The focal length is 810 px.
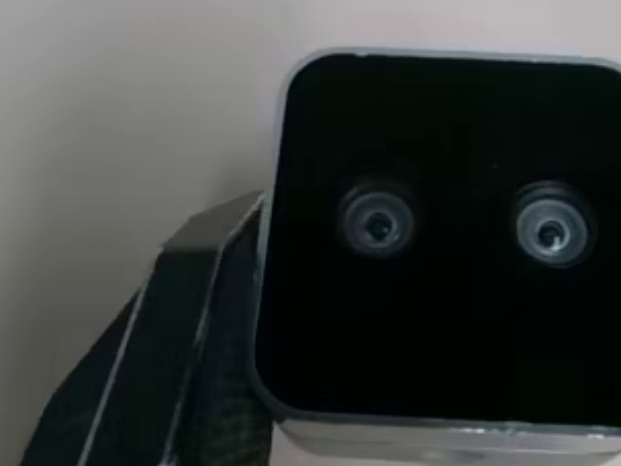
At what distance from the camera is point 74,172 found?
14.0 centimetres

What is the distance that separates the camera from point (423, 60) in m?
0.088

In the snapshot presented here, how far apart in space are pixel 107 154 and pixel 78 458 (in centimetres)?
8.7

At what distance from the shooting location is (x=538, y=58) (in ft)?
0.287

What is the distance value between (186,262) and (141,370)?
0.041ft

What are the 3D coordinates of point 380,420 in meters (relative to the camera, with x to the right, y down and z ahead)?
(0.007, 0.018, 0.079)

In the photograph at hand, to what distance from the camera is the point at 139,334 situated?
0.069 metres

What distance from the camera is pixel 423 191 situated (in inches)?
3.37

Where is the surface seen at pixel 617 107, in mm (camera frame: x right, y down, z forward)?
(34, -14, 85)

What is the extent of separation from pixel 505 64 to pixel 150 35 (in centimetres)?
9.1

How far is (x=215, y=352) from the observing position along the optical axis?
0.231ft

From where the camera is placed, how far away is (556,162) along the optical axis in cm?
8.5

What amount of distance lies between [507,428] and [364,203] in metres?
0.027

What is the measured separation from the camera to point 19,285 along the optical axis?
128mm

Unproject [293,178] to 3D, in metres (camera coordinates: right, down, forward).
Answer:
(-0.002, -0.006, 0.087)

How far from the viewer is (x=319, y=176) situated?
87 mm

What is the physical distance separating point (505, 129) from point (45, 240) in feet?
0.261
